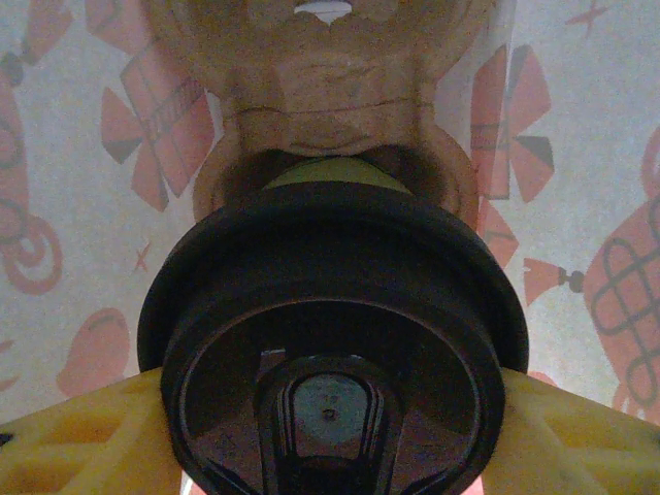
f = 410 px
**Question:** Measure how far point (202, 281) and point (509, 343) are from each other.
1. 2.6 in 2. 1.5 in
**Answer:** 1

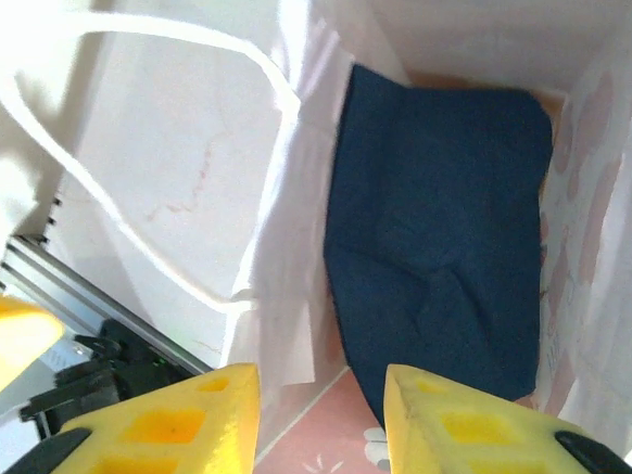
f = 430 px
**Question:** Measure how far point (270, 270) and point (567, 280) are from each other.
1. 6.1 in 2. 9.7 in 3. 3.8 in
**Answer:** 1

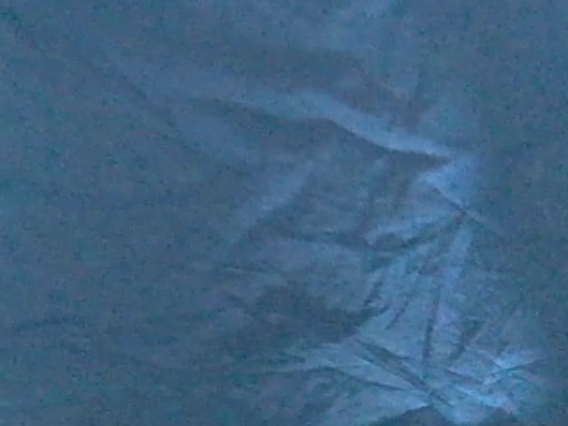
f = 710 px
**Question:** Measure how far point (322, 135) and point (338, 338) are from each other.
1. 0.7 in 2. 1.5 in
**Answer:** 2

